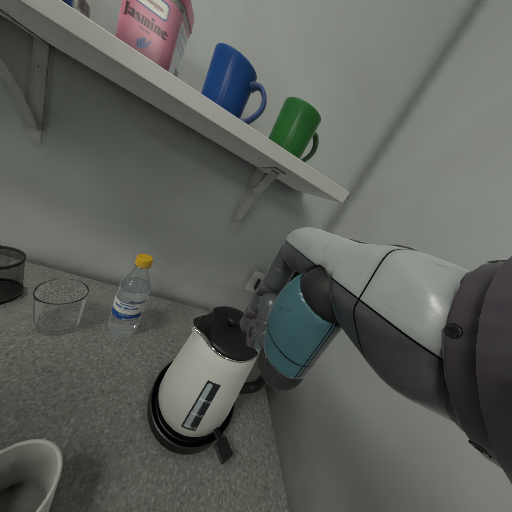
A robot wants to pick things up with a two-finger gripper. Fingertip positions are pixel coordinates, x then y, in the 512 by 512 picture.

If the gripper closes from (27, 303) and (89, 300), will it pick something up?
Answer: Yes

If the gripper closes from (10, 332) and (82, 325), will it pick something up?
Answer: No

